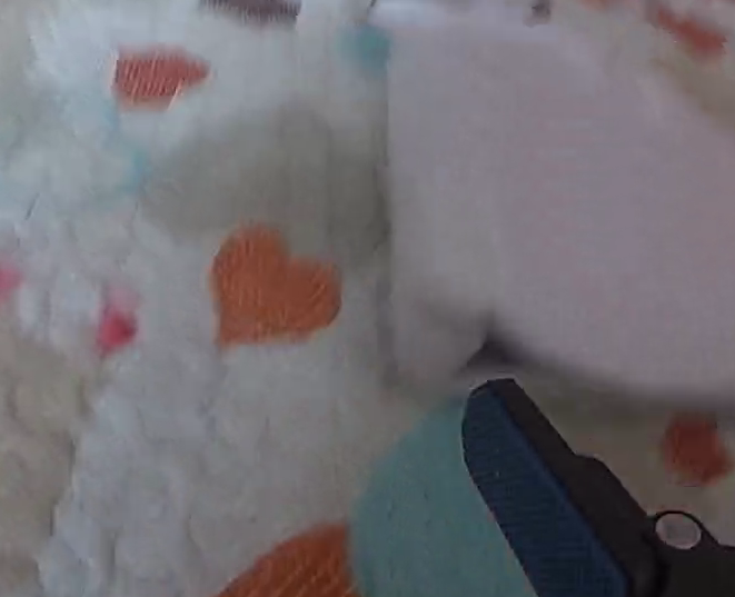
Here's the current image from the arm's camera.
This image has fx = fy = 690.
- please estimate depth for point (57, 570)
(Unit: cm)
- 17.7 centimetres
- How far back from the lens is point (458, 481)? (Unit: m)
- 0.228 metres
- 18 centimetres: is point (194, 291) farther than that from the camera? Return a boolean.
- True
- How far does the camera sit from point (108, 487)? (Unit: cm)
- 19.7 centimetres
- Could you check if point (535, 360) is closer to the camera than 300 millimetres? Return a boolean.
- True
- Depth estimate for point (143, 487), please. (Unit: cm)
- 20.1 centimetres
